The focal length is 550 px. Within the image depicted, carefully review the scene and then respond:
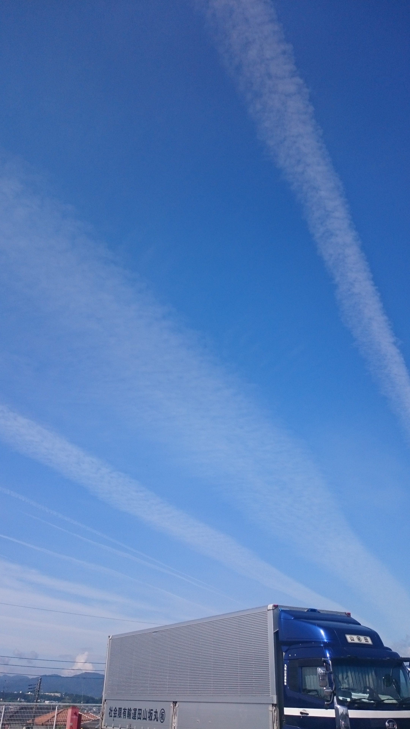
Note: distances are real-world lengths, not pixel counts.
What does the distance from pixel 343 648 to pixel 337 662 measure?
20.5 inches

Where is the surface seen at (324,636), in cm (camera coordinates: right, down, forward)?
(297, 676, 1366)

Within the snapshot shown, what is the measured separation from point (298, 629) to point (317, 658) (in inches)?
42.1

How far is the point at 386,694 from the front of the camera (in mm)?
12766

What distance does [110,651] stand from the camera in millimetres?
23547

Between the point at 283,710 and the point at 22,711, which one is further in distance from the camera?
the point at 22,711

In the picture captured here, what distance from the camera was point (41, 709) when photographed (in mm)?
31859

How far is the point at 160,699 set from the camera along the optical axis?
18312 millimetres

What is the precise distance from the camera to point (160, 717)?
17.9 m

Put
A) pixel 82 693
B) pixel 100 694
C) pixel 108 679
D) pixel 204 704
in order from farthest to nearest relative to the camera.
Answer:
pixel 82 693, pixel 100 694, pixel 108 679, pixel 204 704

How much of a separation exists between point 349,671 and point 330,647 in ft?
2.11

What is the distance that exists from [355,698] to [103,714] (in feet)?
47.4

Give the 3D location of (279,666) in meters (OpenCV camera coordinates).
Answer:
(1.91, 7.72, 14.03)

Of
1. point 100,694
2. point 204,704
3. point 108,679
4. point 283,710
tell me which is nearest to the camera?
point 283,710

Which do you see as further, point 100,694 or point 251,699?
point 100,694

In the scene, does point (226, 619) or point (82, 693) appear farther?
point (82, 693)

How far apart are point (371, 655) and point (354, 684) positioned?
1115mm

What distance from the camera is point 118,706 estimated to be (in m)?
21.4

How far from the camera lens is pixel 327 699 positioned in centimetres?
1245

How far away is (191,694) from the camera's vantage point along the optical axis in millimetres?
16750

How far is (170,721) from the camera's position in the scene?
17297mm

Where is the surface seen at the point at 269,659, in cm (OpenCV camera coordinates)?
(167, 760, 1418)

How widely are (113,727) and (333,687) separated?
1275 cm
